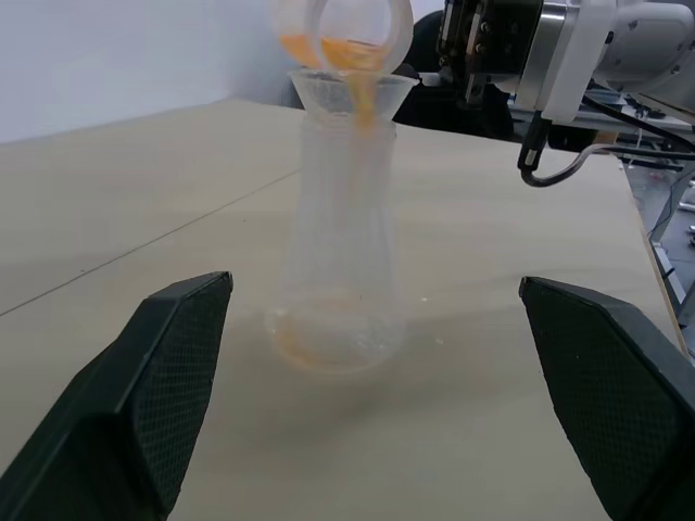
- camera-to-point at (679,72) distance: 24.7 cm
- the point at (364,357) depth value: 24.4 cm
- distance camera to the point at (579,455): 7.6 cm
- depth reading for the point at (559,99): 21.4 cm
